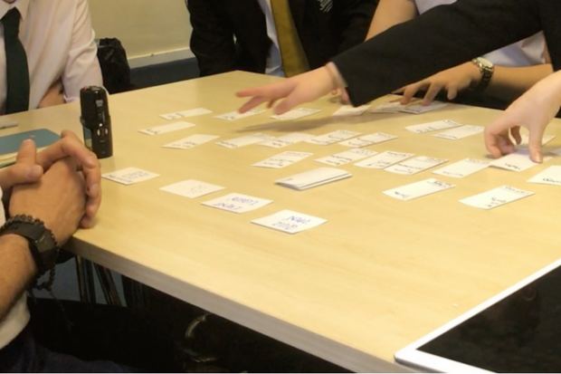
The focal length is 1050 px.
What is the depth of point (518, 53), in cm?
182.4
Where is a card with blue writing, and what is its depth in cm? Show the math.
Pixel: (290, 222)
Edges: (251, 221), (327, 221)
Apparent span = 327 - 251 = 76 px
Real span ≈ 8.4 cm
Distance from the camera = focal length × real span / apparent span = 1050 × 8.4 / 76 = 116.1 cm
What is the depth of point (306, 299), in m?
1.02
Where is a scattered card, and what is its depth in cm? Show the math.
Pixel: (496, 197)
Edges: (461, 202), (532, 192)
Apparent span = √((532 - 461)² + (202 - 192)²) = 72 px
Real span ≈ 8.3 cm
Distance from the camera = focal length × real span / apparent span = 1050 × 8.3 / 72 = 121.0 cm
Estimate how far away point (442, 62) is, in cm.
155.7
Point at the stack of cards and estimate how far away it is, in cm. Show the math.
Pixel: (313, 178)
Edges: (276, 183), (349, 173)
Apparent span = √((349 - 276)² + (183 - 173)²) = 74 px
Real span ≈ 9.1 cm
Distance from the camera = focal length × real span / apparent span = 1050 × 9.1 / 74 = 129.1 cm
